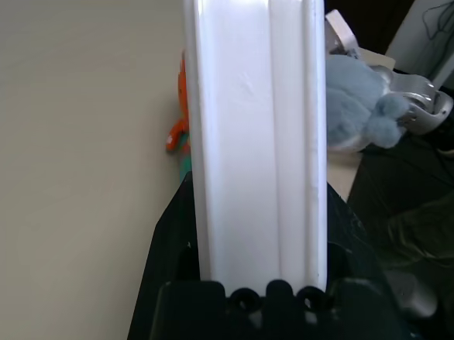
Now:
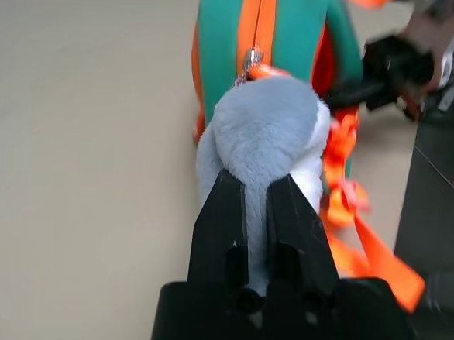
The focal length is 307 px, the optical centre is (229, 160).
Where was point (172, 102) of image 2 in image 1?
[141, 94]
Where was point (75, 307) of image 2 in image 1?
[33, 249]
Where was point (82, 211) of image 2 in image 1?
[48, 174]
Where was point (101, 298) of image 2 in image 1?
[57, 245]
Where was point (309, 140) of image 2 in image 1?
moved
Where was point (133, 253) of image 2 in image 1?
[89, 213]
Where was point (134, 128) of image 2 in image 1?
[104, 111]
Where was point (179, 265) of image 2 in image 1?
[126, 226]
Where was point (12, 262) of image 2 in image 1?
out of view
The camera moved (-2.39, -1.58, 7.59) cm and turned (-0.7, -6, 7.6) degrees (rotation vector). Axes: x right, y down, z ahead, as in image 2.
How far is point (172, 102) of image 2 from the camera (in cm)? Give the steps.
In image 1: (141, 94)
Lens distortion: small
Without the rotation = (141, 94) rotated by (0.7, 6, -7.6) degrees = (167, 102)
Shift in x = 167 - 172 = -5 px, too small to triangulate
Estimated depth ≈ 48.0 cm
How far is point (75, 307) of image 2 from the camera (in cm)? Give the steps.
In image 1: (33, 249)
Lens distortion: small
Without the rotation = (33, 249) rotated by (0.7, 6, -7.6) degrees = (88, 262)
Shift in y = 262 - 307 = -45 px
Pixels from centre = 262 - 160 = 102 px
Depth = (focal length * move down - pixels from centre * move ahead) / shift = (307 * (-1.58) - 102 * 7.59) / (-45) = (-485.06 - 774.18) / (-45) = -1259.24 / (-45) = 28.0 cm
